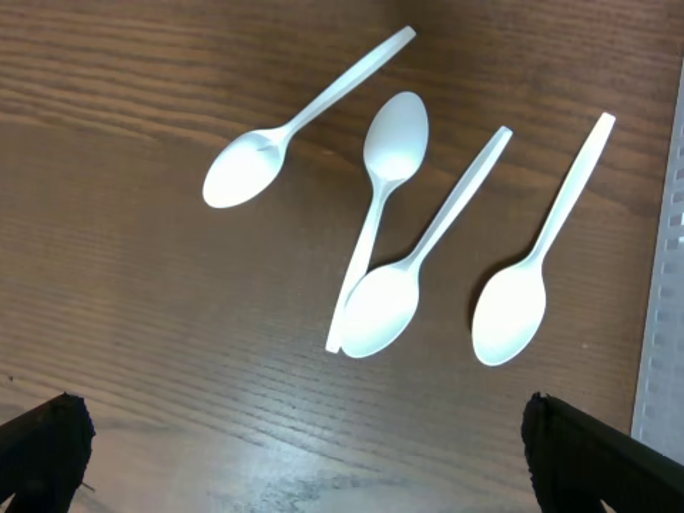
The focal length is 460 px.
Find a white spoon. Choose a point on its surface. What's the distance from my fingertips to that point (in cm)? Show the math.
Where the fingertips would meet: pixel (296, 420), depth ≈ 9.5 cm
White spoon: pixel (381, 305), depth ≈ 27.8 cm
Ahead = object depth - fingertip depth = 27.8 - 9.5 = 18.3 cm
Right of the fingertips ≈ 4.9 cm
Down from the fingertips ≈ -0.5 cm
Distance = sqrt(ahead^2 + right^2 + down^2) = sqrt(18.3^2 + 4.9^2 + (-0.5)^2) = 19.0 cm
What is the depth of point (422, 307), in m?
0.286
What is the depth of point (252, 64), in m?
0.302
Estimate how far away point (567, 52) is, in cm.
28.3
